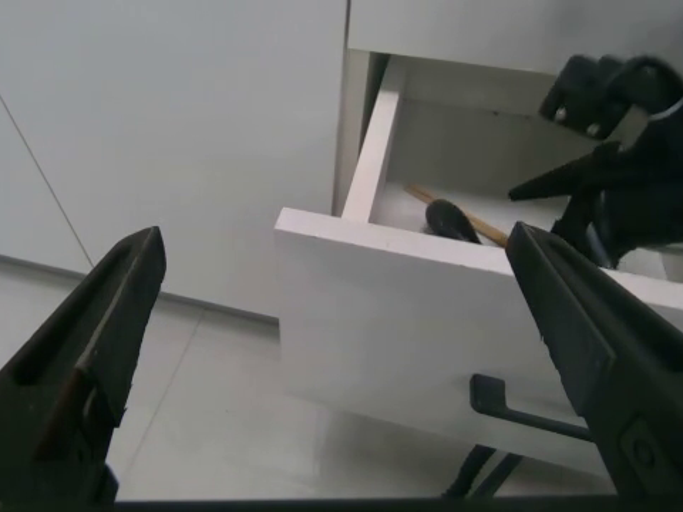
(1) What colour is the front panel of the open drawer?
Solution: White or light grey
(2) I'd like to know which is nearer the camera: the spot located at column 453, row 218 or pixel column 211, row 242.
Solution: spot located at column 453, row 218
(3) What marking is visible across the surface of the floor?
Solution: A thin, straight seam line
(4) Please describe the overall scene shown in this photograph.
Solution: The photograph shows an open drawer in a pale cabinet above a light floor, with a few items inside it, including a rounded dark object and a thin light-brown stick. Dark gripper fingers frame the view at the left and right, and another dark mechanical device reaches over the drawer from the right.
